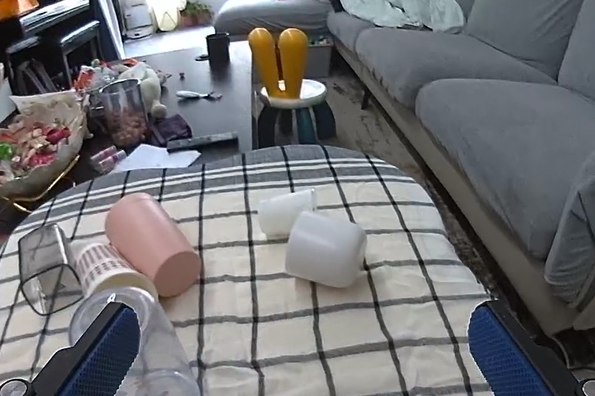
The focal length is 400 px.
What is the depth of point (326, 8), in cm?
226.5
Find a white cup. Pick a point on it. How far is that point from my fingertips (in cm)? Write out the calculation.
Where the fingertips would meet: pixel (306, 302), depth ≈ 12.9 cm
White cup: pixel (324, 247), depth ≈ 35.7 cm
Ahead = object depth − fingertip depth = 35.7 − 12.9 = 22.8 cm
Right of the fingertips ≈ 1.8 cm
Down from the fingertips ≈ 1.3 cm
Distance = √(ahead² + right² + down²) = √(22.8² + 1.8² + 1.3²) = 22.9 cm
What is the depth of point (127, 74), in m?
1.051
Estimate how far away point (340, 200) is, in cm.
50.3
